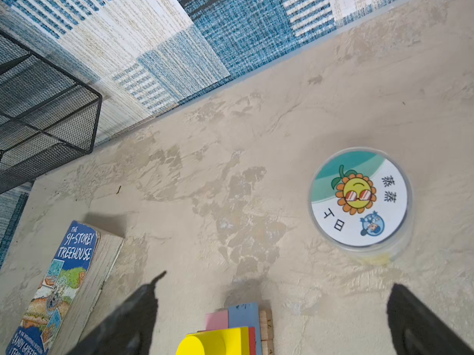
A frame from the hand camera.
- further back: the light blue block at x=244, y=313 or the printed lid: The light blue block.
- width (the printed lid): 75 mm.
- the light blue block at x=244, y=313 → the yellow cylinder at x=200, y=353 length: 65 mm.
- distance camera to the yellow cylinder: 208 mm.
